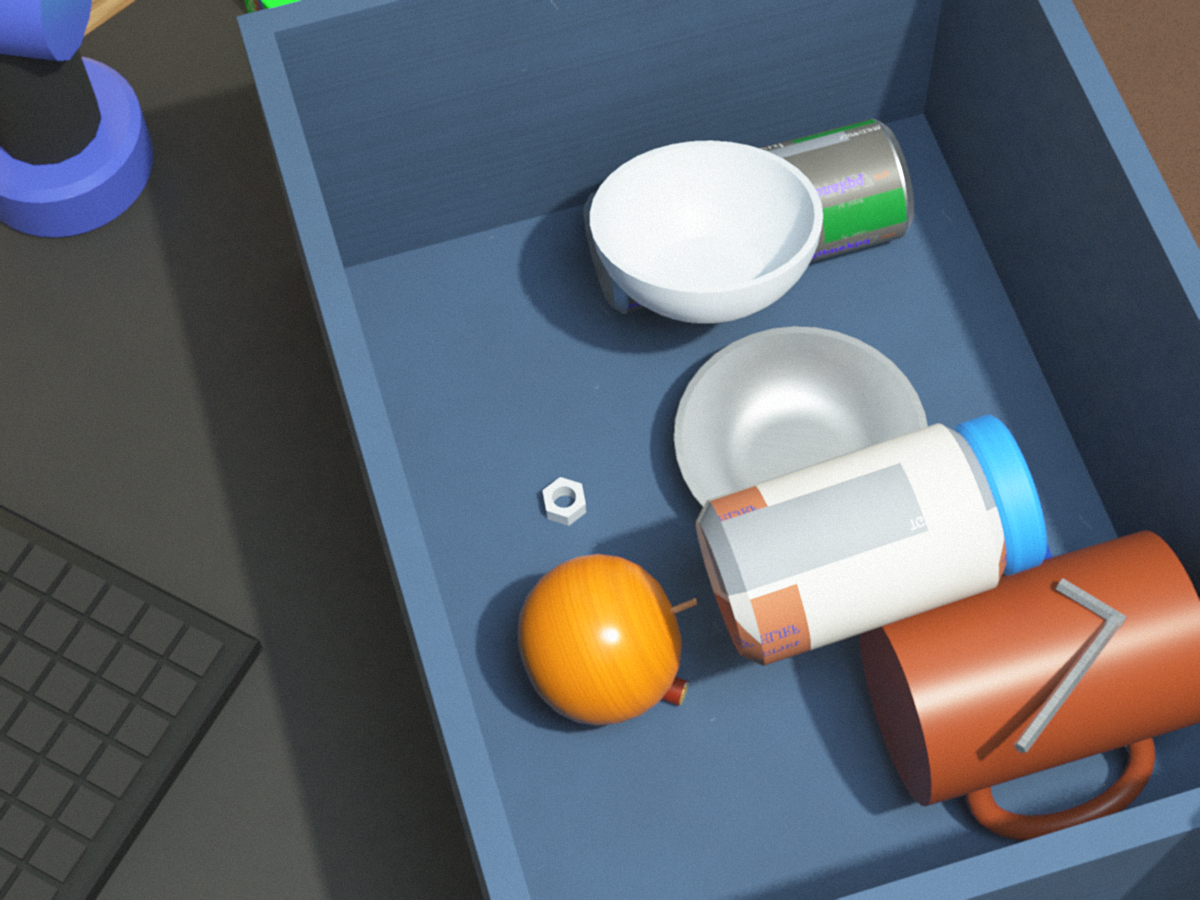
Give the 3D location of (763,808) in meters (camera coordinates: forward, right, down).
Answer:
(0.879, 0.063, 0.139)

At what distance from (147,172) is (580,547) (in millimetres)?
271

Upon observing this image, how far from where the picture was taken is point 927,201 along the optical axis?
1009mm

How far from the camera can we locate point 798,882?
86.5cm

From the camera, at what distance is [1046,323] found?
3.095 ft

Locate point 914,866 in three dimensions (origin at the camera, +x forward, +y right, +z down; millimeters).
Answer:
(867, 120, 159)

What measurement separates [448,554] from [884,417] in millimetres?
189

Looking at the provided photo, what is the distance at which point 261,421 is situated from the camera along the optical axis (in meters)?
0.97

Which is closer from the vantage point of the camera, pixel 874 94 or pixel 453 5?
pixel 453 5

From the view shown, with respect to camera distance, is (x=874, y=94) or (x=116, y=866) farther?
(x=874, y=94)

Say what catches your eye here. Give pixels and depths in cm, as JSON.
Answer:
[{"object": "bowl", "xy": [787, 407], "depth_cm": 95.7}, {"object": "jar", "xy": [870, 537], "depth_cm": 78.4}]

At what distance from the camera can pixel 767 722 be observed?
89.6 cm

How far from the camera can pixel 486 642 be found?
91.5 centimetres

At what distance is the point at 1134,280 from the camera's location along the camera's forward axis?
833mm

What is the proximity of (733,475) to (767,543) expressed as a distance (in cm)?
16.0

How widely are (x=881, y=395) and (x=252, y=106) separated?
1.067ft

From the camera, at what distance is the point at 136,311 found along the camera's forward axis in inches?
39.23

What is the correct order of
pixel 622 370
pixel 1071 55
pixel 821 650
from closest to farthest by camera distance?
1. pixel 1071 55
2. pixel 821 650
3. pixel 622 370
